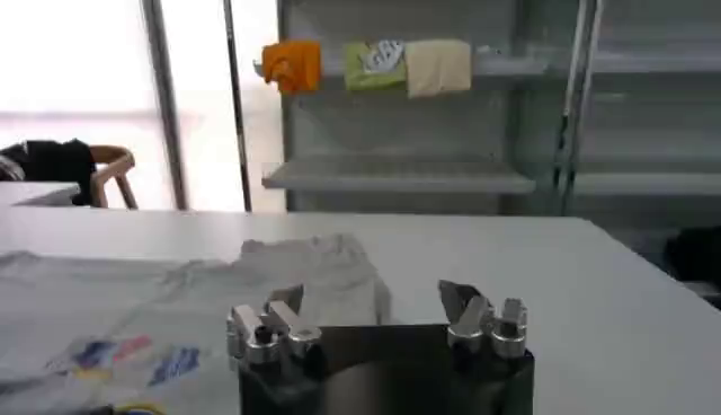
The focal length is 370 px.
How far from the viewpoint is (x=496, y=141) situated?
1532mm

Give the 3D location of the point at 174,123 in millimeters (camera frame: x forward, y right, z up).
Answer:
(1896, -983, 463)

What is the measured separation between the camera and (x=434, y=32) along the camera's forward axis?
145.9 centimetres

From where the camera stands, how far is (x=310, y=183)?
4.060 ft

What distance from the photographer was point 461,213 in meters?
1.60

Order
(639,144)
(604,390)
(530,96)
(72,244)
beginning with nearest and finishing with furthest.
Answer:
(604,390) < (72,244) < (530,96) < (639,144)

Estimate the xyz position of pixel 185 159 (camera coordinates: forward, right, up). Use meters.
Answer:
(1.955, -0.951, 0.285)

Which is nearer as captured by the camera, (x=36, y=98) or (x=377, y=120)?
(x=377, y=120)

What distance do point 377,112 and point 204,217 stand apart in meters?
1.01

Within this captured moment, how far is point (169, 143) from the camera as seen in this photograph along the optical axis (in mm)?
1916

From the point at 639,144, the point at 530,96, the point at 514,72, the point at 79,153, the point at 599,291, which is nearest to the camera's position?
the point at 599,291

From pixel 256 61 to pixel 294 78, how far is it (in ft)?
0.53

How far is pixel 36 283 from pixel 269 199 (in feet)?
4.66

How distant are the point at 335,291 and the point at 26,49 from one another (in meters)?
2.40

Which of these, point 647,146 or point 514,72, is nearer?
point 514,72

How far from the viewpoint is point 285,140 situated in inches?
62.92

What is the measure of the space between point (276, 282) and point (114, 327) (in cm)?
17.1

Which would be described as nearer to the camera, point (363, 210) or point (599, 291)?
point (599, 291)

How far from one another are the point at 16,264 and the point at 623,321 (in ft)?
2.46

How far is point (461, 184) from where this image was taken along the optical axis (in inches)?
47.01

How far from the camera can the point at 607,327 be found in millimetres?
370

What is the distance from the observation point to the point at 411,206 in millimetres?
1600

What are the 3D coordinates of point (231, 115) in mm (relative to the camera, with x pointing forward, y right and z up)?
(1844, -663, 489)
